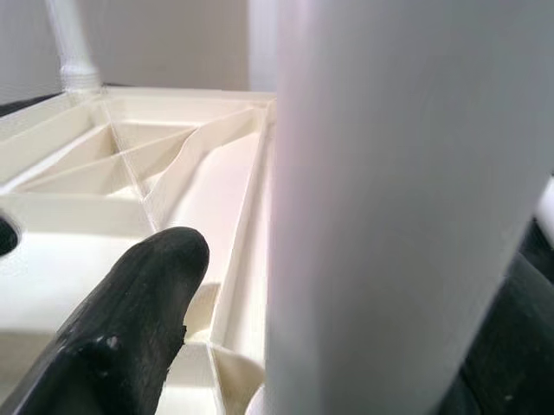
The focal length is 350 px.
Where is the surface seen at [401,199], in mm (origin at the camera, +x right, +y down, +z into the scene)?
(15, -1, 43)

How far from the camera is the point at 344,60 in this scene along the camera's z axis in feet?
0.135

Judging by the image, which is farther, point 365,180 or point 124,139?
point 124,139

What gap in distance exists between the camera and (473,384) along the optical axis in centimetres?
6.5

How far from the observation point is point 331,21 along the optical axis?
0.137 ft

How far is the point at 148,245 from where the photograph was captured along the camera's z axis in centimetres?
8.1

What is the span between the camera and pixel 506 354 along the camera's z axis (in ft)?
0.199

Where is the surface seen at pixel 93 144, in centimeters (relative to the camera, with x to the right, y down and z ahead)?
(-19.8, -6.4, 37.3)

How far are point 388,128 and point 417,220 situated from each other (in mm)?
12

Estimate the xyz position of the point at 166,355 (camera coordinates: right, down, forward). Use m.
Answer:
(-0.022, 0.030, 0.070)

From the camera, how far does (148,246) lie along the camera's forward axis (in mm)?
80

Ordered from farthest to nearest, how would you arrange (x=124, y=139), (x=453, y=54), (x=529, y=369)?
(x=124, y=139) → (x=529, y=369) → (x=453, y=54)

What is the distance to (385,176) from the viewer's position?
42 mm

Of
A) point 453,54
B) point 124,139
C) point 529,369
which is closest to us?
point 453,54

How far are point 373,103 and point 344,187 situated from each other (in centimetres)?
1.1

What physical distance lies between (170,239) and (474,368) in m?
0.070

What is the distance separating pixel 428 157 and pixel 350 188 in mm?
10

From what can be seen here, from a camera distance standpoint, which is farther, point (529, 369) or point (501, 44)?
point (529, 369)

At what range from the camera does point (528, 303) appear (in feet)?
0.197

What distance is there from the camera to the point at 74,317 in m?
0.061

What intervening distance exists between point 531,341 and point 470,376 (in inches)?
0.55

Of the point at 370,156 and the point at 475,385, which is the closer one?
the point at 370,156
